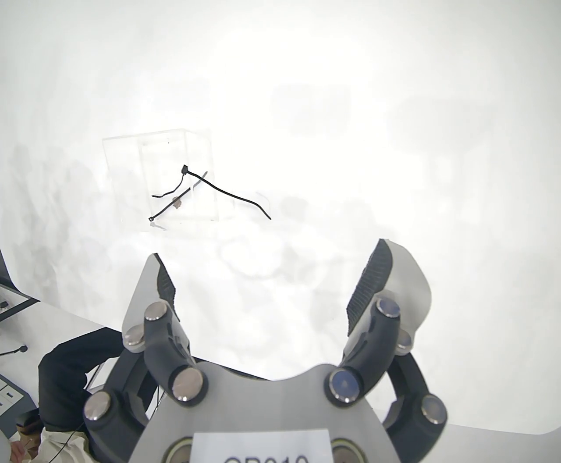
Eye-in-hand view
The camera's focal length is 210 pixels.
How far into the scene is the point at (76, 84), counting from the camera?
Measured from the camera, the point at (76, 84) is 22.9 cm away.

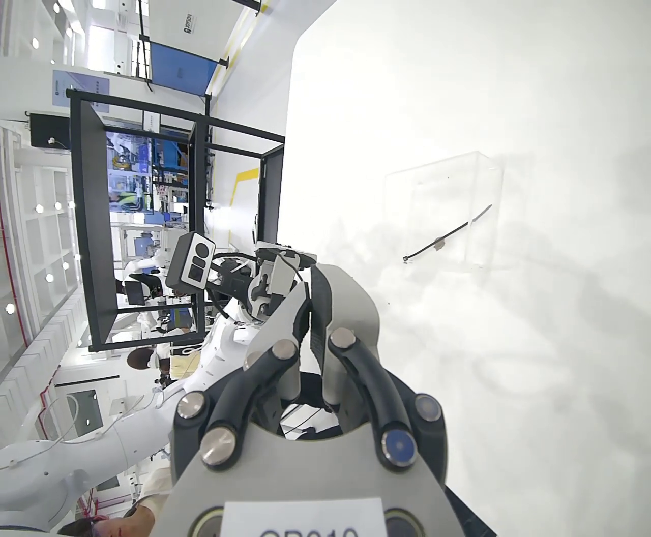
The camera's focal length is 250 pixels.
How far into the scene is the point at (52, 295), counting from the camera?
Measured from the camera, the point at (52, 295) is 351.8 cm away.

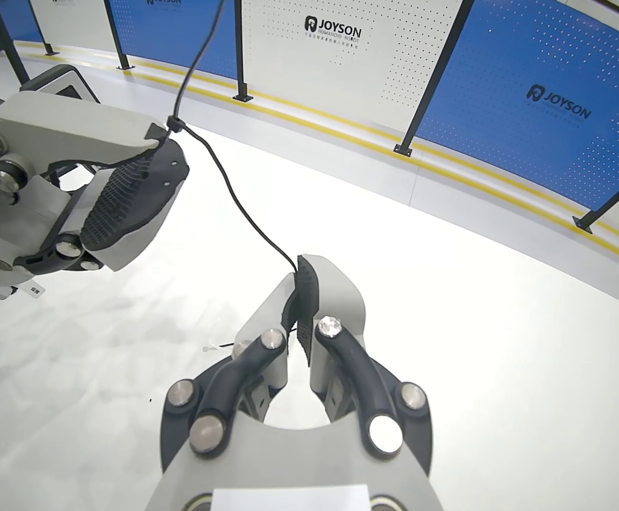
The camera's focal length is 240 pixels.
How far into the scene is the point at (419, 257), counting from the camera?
Measured from the camera, the point at (419, 257) is 36.5 cm away.

